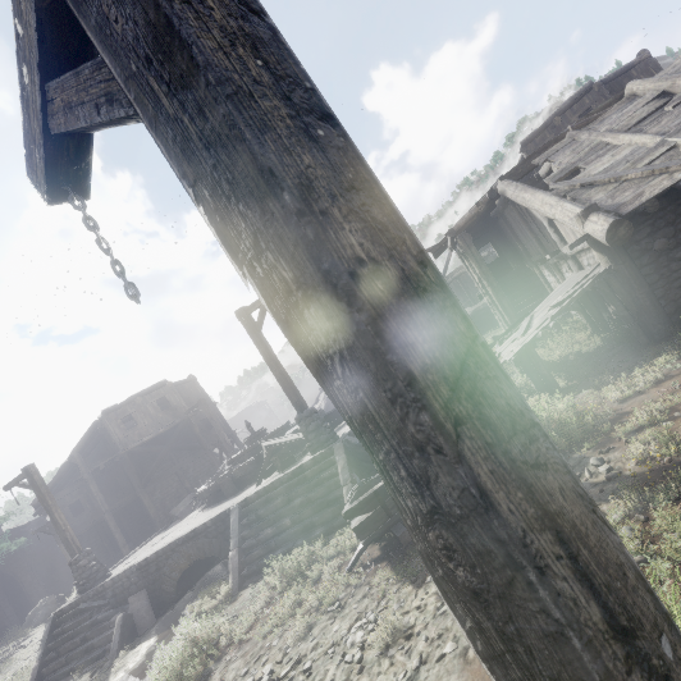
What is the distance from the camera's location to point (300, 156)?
82 centimetres

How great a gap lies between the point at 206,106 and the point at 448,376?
2.34 feet

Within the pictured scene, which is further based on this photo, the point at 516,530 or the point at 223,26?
the point at 223,26

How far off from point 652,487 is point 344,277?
222 inches

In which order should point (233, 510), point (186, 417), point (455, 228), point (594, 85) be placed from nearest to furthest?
point (233, 510), point (455, 228), point (594, 85), point (186, 417)

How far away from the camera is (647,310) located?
8435 millimetres

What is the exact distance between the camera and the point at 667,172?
8.21 metres

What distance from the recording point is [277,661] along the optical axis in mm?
6225

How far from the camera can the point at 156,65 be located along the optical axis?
2.87 feet

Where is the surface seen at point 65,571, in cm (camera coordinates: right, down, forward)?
(-2292, 1933, 3647)

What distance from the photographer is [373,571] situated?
700 cm

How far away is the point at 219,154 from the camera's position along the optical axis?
84cm

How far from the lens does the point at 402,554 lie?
6.85 meters

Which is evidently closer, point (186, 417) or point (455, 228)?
point (455, 228)

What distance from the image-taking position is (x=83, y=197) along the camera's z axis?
2.14m

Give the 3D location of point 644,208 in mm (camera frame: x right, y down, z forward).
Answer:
(6413, -2797, 8174)

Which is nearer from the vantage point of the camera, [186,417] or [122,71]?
[122,71]

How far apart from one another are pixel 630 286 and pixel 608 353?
1815 millimetres

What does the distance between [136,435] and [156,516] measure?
5.74m

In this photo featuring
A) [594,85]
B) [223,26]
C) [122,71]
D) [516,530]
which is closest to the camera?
[516,530]

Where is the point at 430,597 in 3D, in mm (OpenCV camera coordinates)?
(1195, 3350, 5397)

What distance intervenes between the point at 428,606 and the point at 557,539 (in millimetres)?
5450

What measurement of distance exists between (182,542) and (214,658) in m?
5.34
